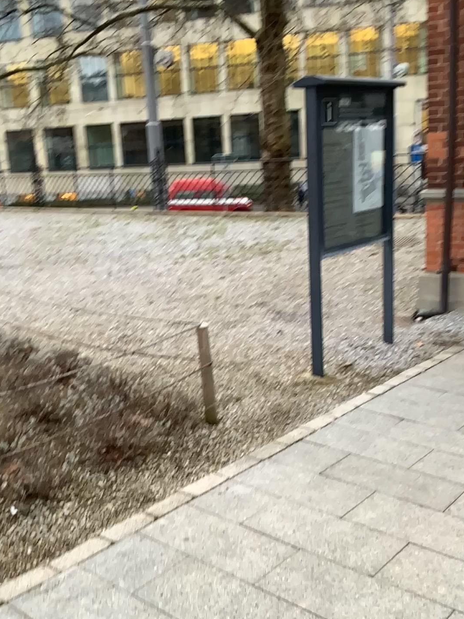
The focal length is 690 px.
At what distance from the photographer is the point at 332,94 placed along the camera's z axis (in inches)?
186

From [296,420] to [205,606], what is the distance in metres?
1.79

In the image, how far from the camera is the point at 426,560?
2.54 m

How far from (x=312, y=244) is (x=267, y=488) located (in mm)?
2015

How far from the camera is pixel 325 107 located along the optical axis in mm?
4747

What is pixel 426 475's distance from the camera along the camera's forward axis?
10.5 feet

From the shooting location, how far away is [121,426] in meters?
3.58

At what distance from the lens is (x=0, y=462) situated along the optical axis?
3.16 m

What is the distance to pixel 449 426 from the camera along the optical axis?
3772 millimetres

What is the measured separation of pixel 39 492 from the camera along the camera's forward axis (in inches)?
124

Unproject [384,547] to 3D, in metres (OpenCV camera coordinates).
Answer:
(0.57, 0.89, 2.62)

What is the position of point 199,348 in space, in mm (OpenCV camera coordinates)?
(-193, 231, 4067)

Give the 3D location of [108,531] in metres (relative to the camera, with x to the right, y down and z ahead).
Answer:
(-0.50, 0.90, 2.80)

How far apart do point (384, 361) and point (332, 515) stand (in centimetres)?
226

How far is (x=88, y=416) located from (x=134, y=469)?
395mm

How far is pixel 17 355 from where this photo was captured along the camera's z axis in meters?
4.41

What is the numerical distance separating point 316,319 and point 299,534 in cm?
214
